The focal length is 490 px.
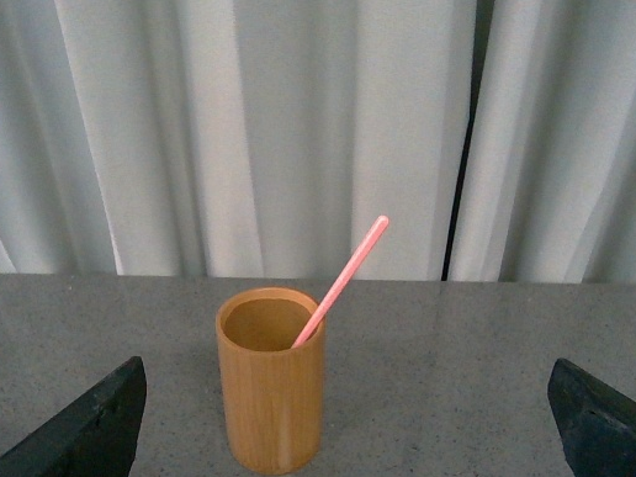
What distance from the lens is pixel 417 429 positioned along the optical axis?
1.405 ft

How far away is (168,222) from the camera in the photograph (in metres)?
0.634

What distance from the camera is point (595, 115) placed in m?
0.548

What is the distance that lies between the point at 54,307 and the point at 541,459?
0.549 metres

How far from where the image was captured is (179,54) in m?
0.545

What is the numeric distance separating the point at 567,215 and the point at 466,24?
26.5 centimetres

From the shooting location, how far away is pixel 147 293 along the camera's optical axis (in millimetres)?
615

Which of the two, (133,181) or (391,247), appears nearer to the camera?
(133,181)

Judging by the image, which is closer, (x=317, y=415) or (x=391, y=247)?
(x=317, y=415)

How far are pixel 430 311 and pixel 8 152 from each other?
54.0 cm

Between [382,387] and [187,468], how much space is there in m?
0.196

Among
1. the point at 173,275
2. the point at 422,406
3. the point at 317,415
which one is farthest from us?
the point at 173,275

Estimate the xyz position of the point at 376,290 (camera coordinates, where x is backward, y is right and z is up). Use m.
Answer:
(-0.629, 0.074, -0.067)

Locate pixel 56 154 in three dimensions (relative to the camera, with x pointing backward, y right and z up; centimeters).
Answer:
(-62.8, -34.1, 10.9)

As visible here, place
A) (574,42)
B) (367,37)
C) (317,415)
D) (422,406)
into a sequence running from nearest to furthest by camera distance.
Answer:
1. (317,415)
2. (422,406)
3. (367,37)
4. (574,42)

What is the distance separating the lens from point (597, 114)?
0.547m

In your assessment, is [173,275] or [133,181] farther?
[173,275]

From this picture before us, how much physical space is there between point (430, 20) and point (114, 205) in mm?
414

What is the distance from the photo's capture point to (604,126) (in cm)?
54.7

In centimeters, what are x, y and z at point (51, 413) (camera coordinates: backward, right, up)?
(-43.5, -24.7, -16.2)

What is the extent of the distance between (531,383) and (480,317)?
0.112 metres

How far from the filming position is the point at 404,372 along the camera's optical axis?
49.4 centimetres

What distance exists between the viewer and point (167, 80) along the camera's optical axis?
22.26 inches
